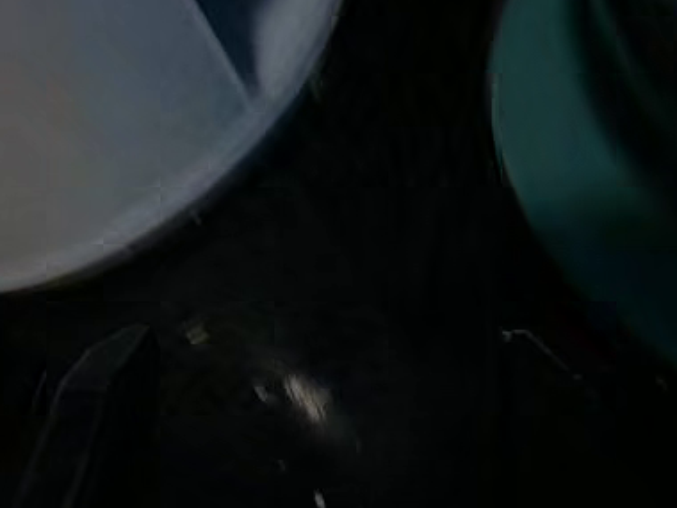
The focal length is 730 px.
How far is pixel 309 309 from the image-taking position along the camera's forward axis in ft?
0.664

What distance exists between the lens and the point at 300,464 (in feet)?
0.574

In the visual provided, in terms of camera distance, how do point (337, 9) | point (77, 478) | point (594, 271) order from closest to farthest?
point (77, 478) < point (594, 271) < point (337, 9)

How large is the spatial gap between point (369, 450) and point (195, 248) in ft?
0.295

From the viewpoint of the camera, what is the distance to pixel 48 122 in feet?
0.617

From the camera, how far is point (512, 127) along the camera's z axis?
0.193 m

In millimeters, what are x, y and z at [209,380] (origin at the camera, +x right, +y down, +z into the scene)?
(-36, 35, 199)

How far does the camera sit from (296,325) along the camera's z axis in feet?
0.658

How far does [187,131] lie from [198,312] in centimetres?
5.4

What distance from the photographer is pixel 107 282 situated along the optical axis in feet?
0.748

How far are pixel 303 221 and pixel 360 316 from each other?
0.038 metres

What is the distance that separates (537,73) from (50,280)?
154mm

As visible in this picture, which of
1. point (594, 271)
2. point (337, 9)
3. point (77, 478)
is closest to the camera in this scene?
point (77, 478)

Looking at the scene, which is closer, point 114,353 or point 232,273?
point 114,353

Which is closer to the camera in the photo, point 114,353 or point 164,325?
point 114,353

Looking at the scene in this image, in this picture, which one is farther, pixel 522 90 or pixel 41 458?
pixel 522 90

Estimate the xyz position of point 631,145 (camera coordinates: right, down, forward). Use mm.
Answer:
(67, -25, 173)

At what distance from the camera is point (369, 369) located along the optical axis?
18.8cm

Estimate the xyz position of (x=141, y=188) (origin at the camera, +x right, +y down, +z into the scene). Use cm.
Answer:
(-5.9, -2.0, 21.4)

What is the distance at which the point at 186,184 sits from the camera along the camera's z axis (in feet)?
0.722

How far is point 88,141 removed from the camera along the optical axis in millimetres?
198

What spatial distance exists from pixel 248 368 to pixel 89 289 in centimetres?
6.6
